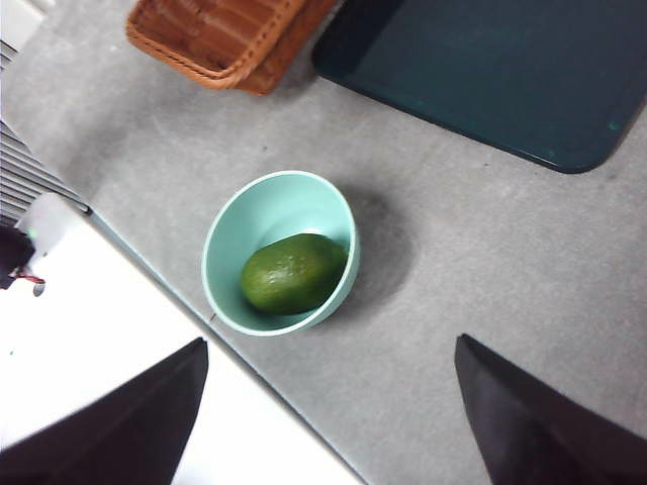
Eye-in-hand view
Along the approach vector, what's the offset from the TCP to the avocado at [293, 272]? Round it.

roughly 0.18 metres

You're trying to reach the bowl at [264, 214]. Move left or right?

left

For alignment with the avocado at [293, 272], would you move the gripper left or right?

left

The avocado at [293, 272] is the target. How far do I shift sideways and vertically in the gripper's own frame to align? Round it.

left: 0.03 metres, down: 0.06 metres

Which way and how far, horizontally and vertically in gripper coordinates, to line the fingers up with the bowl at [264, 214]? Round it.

left: 0.05 metres, down: 0.04 metres

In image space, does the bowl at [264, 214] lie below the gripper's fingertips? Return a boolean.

false

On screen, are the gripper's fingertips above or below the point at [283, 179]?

below

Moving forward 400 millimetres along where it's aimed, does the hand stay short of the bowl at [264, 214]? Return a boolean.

false

